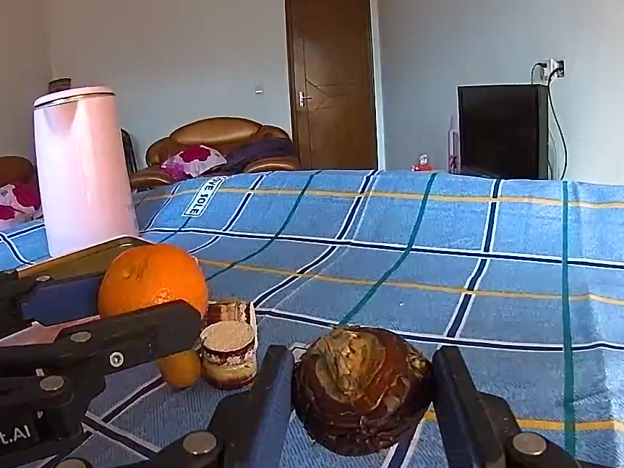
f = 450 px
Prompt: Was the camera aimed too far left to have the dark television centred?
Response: yes

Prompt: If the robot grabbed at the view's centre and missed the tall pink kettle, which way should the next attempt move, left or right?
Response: left

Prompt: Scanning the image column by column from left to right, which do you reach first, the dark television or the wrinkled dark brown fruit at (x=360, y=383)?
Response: the wrinkled dark brown fruit

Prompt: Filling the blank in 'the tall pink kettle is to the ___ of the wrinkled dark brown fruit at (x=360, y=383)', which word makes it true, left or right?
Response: left

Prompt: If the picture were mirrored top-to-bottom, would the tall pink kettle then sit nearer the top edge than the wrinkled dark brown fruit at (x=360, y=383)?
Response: no

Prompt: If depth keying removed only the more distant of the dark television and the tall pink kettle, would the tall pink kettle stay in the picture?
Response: yes

